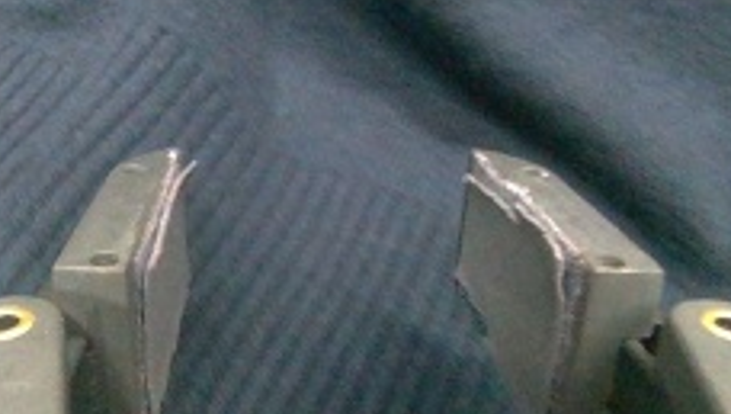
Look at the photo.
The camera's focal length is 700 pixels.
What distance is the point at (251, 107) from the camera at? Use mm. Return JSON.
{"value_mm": 148}
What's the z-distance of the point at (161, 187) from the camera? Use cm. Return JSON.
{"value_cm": 8.9}
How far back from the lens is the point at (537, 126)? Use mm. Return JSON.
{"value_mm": 155}
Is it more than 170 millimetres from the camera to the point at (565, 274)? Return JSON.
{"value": false}
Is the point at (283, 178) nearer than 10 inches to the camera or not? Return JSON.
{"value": true}
